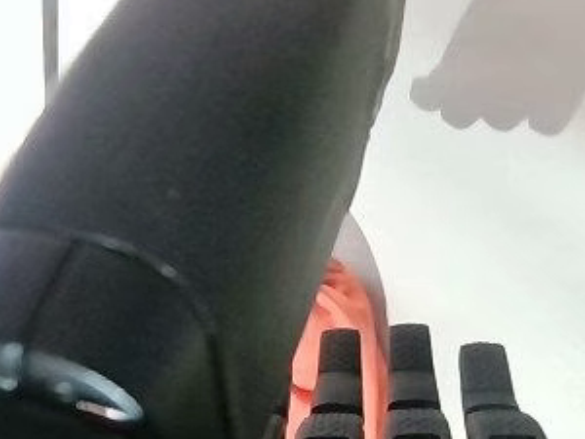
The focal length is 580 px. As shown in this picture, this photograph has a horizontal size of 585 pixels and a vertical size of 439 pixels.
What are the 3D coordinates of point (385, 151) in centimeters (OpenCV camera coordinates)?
(6.7, -4.8, 43.3)

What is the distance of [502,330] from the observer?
343 millimetres

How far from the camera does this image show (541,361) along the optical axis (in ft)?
1.062

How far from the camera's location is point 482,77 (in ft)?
1.364

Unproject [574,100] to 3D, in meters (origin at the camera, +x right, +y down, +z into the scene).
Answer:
(0.177, -0.073, 0.379)

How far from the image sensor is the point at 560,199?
0.350 meters

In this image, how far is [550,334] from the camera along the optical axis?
12.77 inches

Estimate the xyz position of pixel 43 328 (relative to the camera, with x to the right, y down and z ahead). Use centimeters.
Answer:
(-2.1, 0.9, 5.0)

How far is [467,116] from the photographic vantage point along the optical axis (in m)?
0.406

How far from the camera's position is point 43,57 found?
2.881m

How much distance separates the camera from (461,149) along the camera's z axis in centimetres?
39.9

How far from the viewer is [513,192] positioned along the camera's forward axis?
36.8cm
